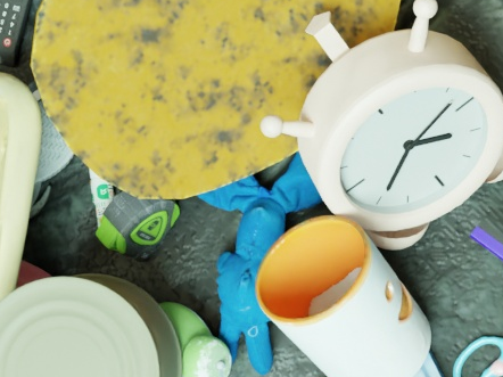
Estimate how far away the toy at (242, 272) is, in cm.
75.4
